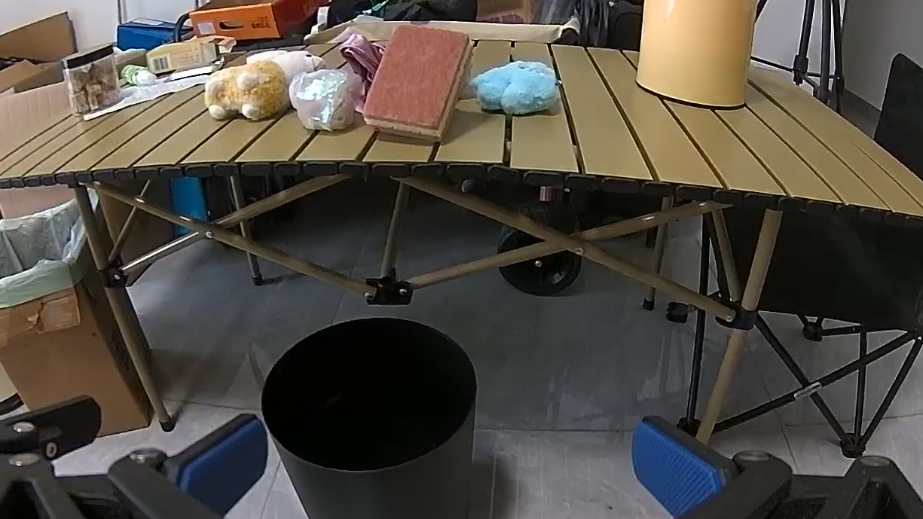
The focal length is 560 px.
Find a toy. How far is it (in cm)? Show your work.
Position in the image: (519, 86)
Edge pixels: (474, 90), (557, 85)
Apparent span = √((557 - 474)² + (90 - 85)²) = 83 px
Actual span ≈ 8.3 cm
Distance = focal length · actual span / apparent span = 560 · 8.3 / 83 = 56.0 cm
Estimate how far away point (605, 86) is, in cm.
63.6
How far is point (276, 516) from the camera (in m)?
0.708
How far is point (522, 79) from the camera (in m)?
0.525
